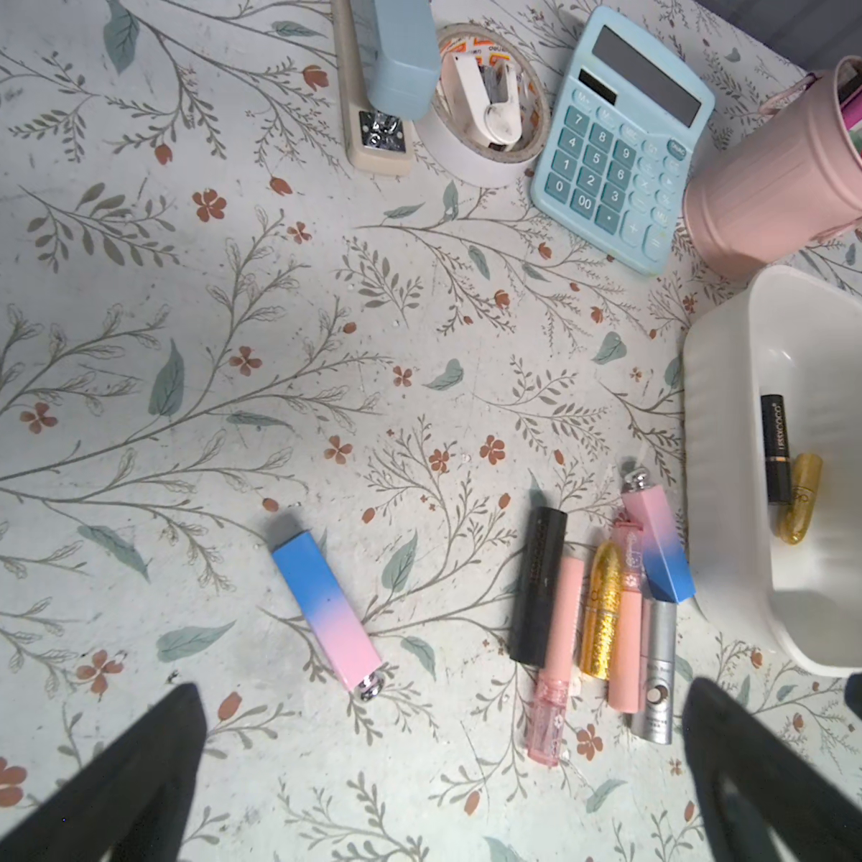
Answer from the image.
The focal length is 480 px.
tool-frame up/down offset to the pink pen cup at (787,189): 8 centimetres up
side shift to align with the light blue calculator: 14 centimetres to the right
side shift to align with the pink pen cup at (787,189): 24 centimetres to the right
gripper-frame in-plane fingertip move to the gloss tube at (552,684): 6 centimetres to the right / 15 centimetres down
